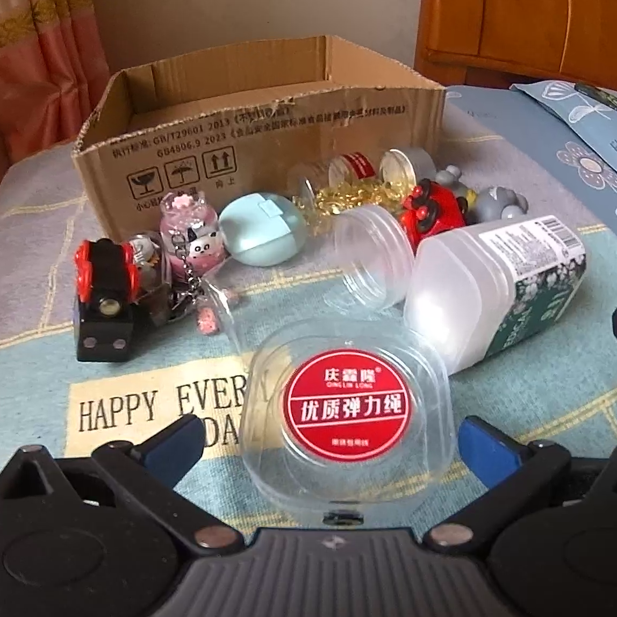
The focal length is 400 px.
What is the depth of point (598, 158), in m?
0.581
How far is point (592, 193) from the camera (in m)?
0.508
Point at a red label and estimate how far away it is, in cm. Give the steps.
Position in the image: (348, 410)
Edge pixels: (283, 406), (410, 406)
Apparent span = 410 - 283 = 127 px
Real span ≈ 4.3 cm
Distance from the camera = focal length · real span / apparent span = 400 · 4.3 / 127 = 13.5 cm
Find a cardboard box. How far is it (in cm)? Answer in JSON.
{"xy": [223, 121], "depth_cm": 20.5}
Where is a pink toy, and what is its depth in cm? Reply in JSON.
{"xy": [190, 230], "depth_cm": 19.9}
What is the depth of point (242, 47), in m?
0.361
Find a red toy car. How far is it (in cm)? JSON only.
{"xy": [432, 209], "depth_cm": 18.7}
